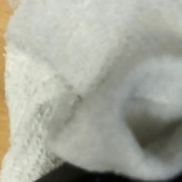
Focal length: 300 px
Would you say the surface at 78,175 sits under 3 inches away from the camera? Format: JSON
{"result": false}

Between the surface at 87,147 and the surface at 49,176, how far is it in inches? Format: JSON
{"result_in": 0.8}

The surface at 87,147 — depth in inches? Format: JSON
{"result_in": 3.9}

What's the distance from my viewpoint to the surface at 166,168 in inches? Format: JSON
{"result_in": 3.8}

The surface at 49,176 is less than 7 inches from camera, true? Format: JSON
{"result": true}

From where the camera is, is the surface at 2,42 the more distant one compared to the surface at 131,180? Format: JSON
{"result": true}

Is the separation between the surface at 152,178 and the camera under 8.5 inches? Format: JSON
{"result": true}

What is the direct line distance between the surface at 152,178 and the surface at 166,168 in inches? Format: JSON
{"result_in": 0.2}

